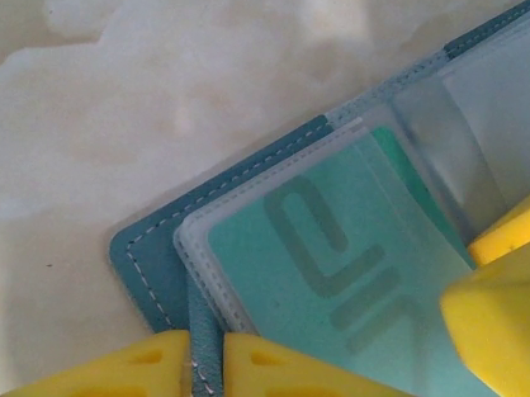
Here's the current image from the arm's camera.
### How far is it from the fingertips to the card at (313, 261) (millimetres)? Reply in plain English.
approx 28 millimetres

